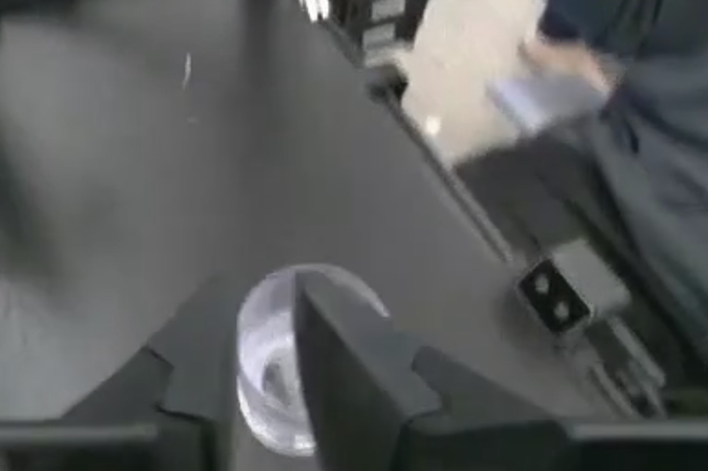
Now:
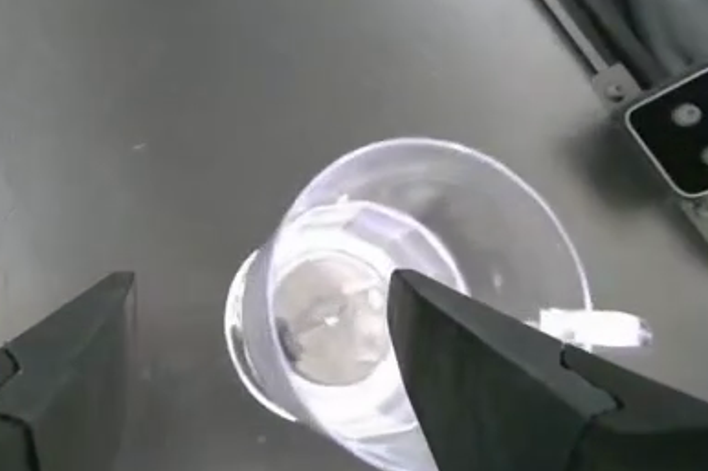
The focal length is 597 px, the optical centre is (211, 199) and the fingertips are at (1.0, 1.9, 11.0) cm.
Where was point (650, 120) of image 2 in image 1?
[527, 288]
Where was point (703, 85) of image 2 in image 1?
[546, 267]
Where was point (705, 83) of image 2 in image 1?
[547, 266]
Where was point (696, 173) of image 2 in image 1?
[554, 322]
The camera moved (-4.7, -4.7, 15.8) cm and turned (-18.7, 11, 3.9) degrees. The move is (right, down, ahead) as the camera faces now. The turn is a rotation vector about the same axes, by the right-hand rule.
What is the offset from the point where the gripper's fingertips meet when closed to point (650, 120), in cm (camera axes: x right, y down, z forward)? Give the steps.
In image 1: (527, 288)
Lens distortion: small
Without the rotation = (527, 288) rotated by (18.7, -11, -3.9) degrees = (392, 75)
Shift in x = 392 - 650 = -258 px
Pixels from centre = 392 - 211 = 181 px
Depth = (focal length * move right - pixels from centre * move ahead) / shift = (597 * (-4.7) - 181 * 15.8) / (-258) = (-2805.9 - 2859.8) / (-258) = -5665.7 / (-258) = 22.0 cm
Right of the camera ≈ 16.4 cm
Down from the camera ≈ -3.0 cm
From the fingertips = (right, down, depth) - fingertips = (16.4, -3.0, 22.0) - (1.0, 1.9, 11.0) = (15.4, -4.9, 11.0) cm
Would closing now pinch that exact spot? no
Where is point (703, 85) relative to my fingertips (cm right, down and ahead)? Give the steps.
In image 1: (546, 267)
Lens distortion: small
Without the rotation = (546, 267) rotated by (18.7, -11, -3.9) degrees = (410, 54)
Shift in x = 410 - 703 = -293 px
Pixels from centre = 410 - 211 = 199 px
Depth = (focal length * move right - pixels from centre * move ahead) / shift = (597 * (-4.7) - 199 * 15.8) / (-293) = (-2805.9 - 3144.2) / (-293) = -5950.1 / (-293) = 20.3 cm
Right of the camera ≈ 17.0 cm
Down from the camera ≈ -3.9 cm
From the fingertips = (right, down, depth) - fingertips = (17.0, -3.9, 20.3) - (1.0, 1.9, 11.0) = (16.0, -5.8, 9.3) cm
Would closing now pinch that exact spot? no
